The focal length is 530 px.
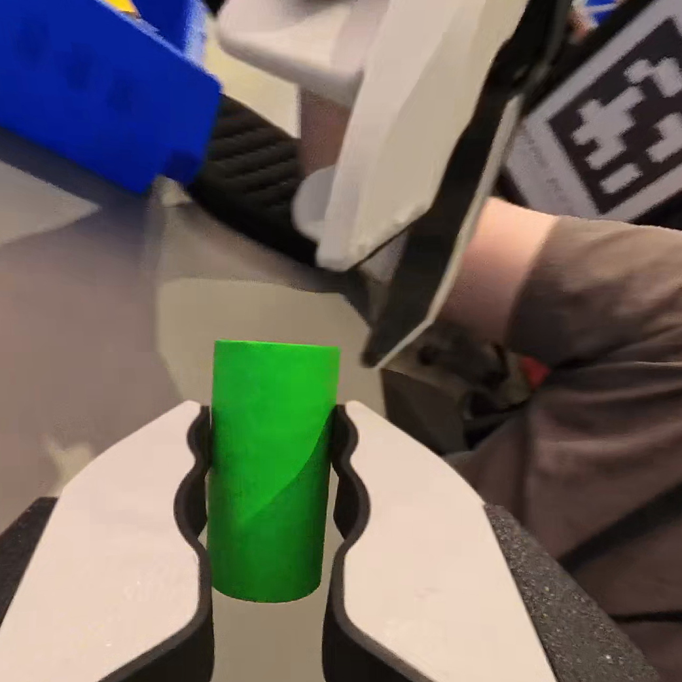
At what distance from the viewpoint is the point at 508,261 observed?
441 millimetres

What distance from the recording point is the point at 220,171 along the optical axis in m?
0.41

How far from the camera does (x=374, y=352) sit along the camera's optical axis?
0.531ft

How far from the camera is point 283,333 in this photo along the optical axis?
0.40 m

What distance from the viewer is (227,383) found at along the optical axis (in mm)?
118

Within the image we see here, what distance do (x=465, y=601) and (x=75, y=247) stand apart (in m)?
0.31

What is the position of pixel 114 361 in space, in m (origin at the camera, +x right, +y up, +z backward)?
(-0.129, -0.012, -0.286)

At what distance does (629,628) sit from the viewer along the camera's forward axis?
348 millimetres

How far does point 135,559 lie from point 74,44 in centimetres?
29.2

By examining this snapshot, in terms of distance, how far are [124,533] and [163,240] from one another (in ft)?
1.02

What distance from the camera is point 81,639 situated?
0.06 meters

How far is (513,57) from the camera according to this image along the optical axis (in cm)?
17.5

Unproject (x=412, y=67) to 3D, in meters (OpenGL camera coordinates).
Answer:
(0.011, 0.046, -0.106)

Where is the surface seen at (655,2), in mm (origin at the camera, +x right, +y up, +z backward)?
(339, 362, -721)

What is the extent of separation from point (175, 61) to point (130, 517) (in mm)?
274

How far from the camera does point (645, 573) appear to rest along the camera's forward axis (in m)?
0.36
